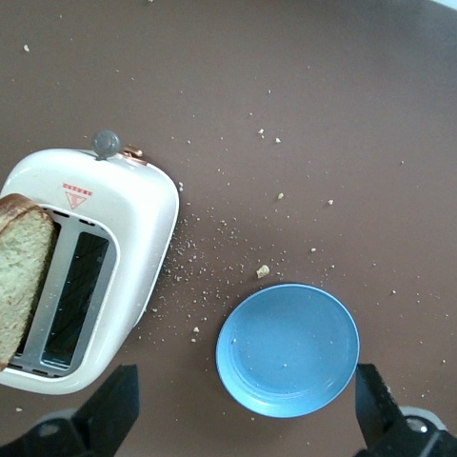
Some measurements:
<question>Relative to the gripper, how far over to the left or right is the toaster at <112, 205>?
1) left 124mm 2) right 124mm</question>
<answer>1</answer>
<question>What's the left-right separation from the fingertips to the slice at <9, 243>?
1) right 175mm 2) left 175mm</question>
<answer>2</answer>
<question>How far should the hand move laterally to line up with the blue plate at <288, 343>?
1) left 33mm 2) right 33mm</question>
<answer>2</answer>
<question>Compute the distance along the gripper's forward axis from the finger tips to the toaster at <112, 205>.
1) 97mm 2) 152mm 3) 236mm</question>
<answer>2</answer>
<question>How far ahead of the fingertips is the blue plate at <288, 343>, measured along the gripper's pointing direction?
1) 345mm 2) 661mm 3) 1265mm</question>
<answer>1</answer>
